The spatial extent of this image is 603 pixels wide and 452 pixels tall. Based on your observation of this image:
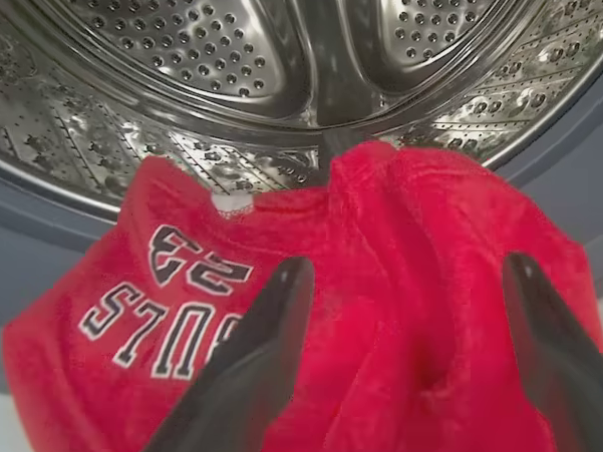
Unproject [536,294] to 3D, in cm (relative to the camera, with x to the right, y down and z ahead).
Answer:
(4.2, 1.3, 8.4)

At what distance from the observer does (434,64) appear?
46.8 centimetres

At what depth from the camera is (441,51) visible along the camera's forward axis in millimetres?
463

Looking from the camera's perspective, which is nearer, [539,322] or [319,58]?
[539,322]

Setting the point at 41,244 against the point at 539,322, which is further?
the point at 41,244

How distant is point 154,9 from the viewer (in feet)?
1.474

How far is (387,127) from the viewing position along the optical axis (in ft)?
1.575

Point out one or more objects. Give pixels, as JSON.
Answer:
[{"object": "bunched clothes", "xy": [387, 442]}]

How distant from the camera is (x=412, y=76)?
476 millimetres

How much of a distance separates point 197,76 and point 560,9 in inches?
13.18

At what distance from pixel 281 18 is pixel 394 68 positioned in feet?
0.387

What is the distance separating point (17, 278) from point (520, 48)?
40.6 centimetres

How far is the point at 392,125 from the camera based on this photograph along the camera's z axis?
48.0 cm

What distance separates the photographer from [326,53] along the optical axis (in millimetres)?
474

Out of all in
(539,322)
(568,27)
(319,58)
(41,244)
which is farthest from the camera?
(319,58)

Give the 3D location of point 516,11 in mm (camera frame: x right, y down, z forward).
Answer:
(201, -204, 424)

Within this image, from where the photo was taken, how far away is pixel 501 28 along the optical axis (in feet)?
1.427

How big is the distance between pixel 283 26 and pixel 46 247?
33.6 cm
